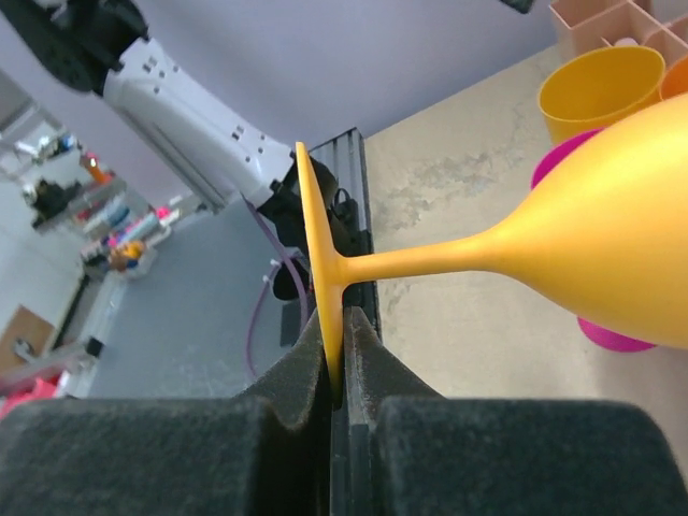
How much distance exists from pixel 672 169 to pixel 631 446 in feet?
0.340

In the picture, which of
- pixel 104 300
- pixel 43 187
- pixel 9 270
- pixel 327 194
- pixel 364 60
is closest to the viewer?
pixel 327 194

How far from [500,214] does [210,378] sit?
1.354 ft

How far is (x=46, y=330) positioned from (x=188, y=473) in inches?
126.33

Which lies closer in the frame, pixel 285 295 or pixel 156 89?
pixel 156 89

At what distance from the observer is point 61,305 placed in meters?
2.866

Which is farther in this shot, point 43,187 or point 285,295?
point 43,187

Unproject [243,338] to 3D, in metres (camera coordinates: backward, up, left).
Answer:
(-0.615, -0.106, 0.133)

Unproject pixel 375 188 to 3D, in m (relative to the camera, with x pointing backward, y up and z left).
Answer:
(-0.690, 0.102, -0.046)

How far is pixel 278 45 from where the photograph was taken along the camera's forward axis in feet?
2.343

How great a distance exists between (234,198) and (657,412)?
739 millimetres

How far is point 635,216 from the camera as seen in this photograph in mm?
112

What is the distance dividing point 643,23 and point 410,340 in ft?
1.368

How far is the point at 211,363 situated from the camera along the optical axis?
2.023ft

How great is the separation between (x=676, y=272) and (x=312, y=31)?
2.269ft

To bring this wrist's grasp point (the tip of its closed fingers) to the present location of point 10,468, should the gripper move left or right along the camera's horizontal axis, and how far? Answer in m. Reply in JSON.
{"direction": "left", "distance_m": 0.021}

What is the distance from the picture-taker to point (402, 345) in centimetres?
49.0

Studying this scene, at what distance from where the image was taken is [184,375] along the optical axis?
2.067 ft

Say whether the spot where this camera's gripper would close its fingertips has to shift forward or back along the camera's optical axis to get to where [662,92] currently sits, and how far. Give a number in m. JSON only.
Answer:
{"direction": "forward", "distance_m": 0.160}

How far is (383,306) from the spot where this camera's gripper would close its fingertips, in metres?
0.392

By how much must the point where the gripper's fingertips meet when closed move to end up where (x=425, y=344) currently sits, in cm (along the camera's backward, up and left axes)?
(-32.7, -7.1, -8.4)

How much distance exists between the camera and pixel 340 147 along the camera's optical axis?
0.807 m

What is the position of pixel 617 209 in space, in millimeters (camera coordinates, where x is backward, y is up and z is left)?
(-114, 12, -67)

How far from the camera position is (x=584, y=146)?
0.130 metres

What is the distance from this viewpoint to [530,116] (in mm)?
613

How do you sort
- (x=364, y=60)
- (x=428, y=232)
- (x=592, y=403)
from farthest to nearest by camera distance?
1. (x=364, y=60)
2. (x=428, y=232)
3. (x=592, y=403)

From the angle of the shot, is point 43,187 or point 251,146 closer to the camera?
point 251,146
